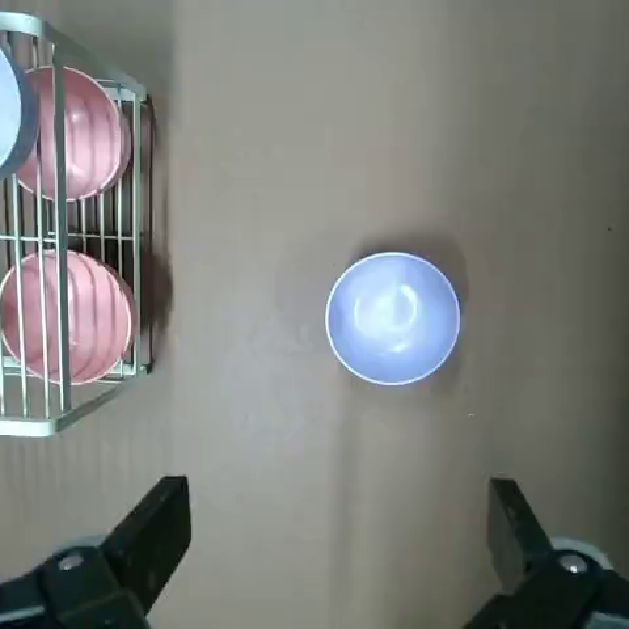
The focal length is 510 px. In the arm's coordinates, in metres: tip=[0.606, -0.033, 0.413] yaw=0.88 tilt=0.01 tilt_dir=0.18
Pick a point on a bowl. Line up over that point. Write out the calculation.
Bowl: at (393, 319)
Going straight down, the gripper lands at: (365, 319)
Gap right in the picture ≈ 0.031 m
Gap up in the picture ≈ 0.000 m
Picture right, in the arm's axes = (cos(yaw), sin(yaw)) = (cos(0.88), sin(0.88)) = (0.637, 0.771)
Picture up, in the arm's axes = (-sin(yaw), cos(yaw)) = (-0.771, 0.637)
Move = gap right × picture right + gap up × picture up = 0.031 × (0.637, 0.771) + 0.000 × (-0.771, 0.637) = (0.020, 0.024) m
Goal = tip + move = (0.606, -0.033) + (0.020, 0.024) = (0.626, -0.009) m
Length of the move = √(0.020² + 0.024²) = 0.031 m
Lined up already (within 0.02 m)? 0.031 ≥ 0.02, so no
